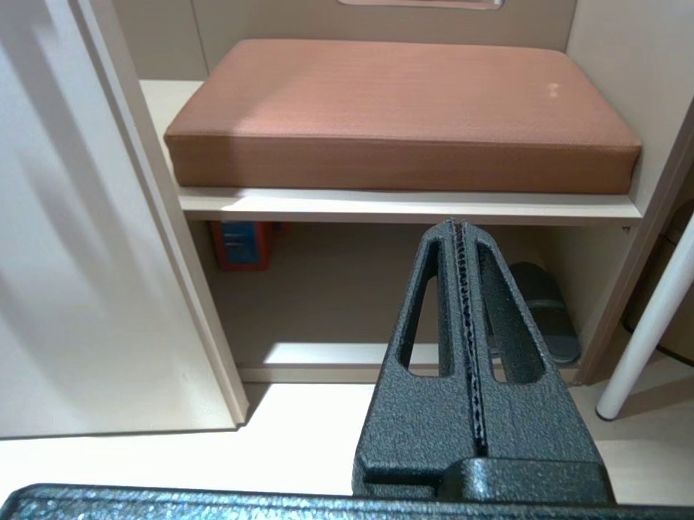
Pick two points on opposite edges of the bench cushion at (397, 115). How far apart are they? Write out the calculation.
Actual size ~ 68.1 cm
Edge pixels: (179, 111), (621, 120)
Size in the image = sqrt((621 - 179)**2 + (120 - 111)**2) = 442 px
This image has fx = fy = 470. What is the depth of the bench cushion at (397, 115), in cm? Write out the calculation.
Distance from the camera = focal length * actual size / size in the image = 470 * 68.1 / 442 = 72.4 cm
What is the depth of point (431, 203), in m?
0.702
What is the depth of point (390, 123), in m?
0.691
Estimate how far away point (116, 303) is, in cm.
64.4
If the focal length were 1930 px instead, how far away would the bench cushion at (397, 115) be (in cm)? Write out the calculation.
Distance from the camera = focal length * actual size / size in the image = 1930 * 68.1 / 442 = 297.4 cm
